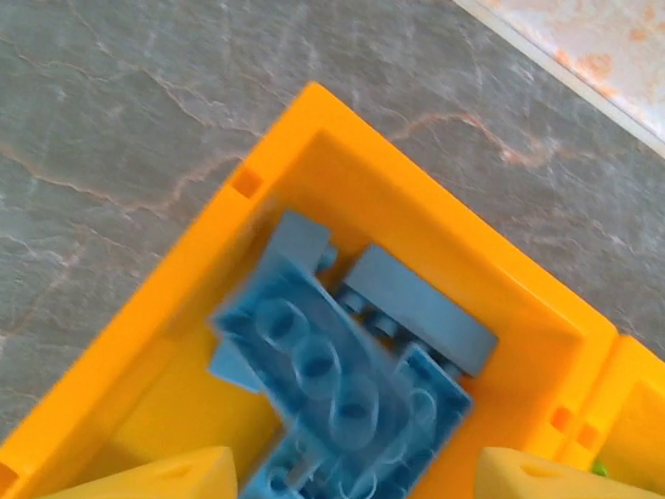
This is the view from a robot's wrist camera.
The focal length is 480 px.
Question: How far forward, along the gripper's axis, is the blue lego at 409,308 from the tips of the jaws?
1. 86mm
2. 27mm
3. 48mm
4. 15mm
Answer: 1

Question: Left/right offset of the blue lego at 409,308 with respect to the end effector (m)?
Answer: 0.020m right

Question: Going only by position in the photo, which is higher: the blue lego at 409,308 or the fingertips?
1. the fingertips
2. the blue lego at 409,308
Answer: 2

